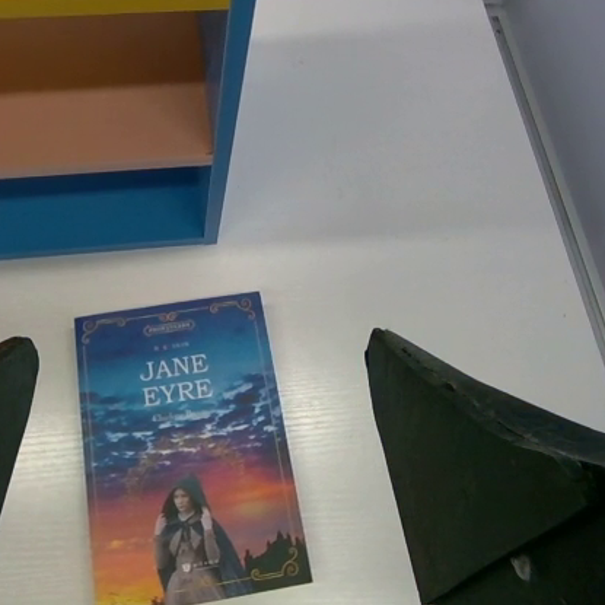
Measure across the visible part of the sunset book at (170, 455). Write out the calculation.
True size ≈ 14.1 cm
Edges: (87, 470), (285, 435)
Apparent size = √((285 - 87)² + (470 - 435)²) = 201 px
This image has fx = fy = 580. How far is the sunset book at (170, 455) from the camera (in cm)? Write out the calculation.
Distance = focal length × true size / apparent size = 580 × 14.1 / 201 = 40.7 cm
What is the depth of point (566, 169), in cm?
55.8
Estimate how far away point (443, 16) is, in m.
0.604
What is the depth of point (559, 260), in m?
0.511
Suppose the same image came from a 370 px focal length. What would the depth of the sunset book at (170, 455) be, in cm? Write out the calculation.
Distance = focal length × true size / apparent size = 370 × 14.1 / 201 = 26.0 cm
